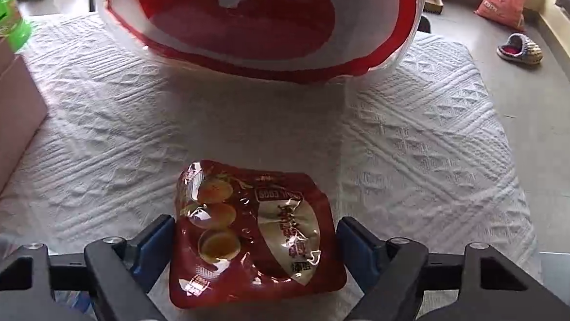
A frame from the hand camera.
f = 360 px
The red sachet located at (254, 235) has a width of 5.9 centimeters.
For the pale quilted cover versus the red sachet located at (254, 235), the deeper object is the pale quilted cover.
